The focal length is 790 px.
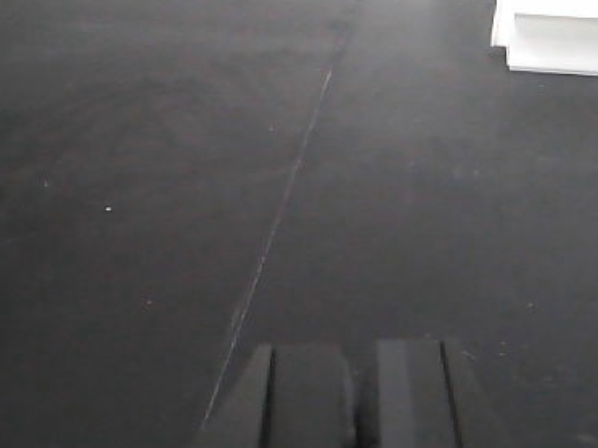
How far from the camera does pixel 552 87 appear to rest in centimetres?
58.9

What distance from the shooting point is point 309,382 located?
3.98 inches

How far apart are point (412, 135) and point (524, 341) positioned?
0.204 metres

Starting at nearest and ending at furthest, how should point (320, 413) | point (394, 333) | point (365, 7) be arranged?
point (320, 413) < point (394, 333) < point (365, 7)

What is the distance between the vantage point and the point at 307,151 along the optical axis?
511mm

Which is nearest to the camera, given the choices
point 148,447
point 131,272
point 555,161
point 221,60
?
point 148,447

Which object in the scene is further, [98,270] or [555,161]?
[555,161]

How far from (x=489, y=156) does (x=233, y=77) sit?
0.698 feet

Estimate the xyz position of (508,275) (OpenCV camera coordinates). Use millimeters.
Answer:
(107, 26, 399)

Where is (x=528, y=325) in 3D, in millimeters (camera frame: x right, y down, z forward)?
(107, 48, 367)

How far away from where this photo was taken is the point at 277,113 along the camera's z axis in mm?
556

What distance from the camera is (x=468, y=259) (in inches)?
16.17

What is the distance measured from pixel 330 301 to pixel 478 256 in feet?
0.285

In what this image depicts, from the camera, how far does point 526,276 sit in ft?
1.306

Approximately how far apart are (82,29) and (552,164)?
0.412 meters

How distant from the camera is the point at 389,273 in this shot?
0.402 metres

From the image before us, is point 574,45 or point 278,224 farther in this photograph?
point 574,45

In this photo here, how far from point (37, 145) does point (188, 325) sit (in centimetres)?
20.8

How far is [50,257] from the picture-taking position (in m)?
0.415

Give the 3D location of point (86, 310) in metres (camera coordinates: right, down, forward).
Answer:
(-0.099, 0.040, 0.380)

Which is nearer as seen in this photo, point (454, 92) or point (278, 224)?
point (278, 224)

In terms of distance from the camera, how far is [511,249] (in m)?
0.417

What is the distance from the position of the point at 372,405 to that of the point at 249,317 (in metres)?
0.283
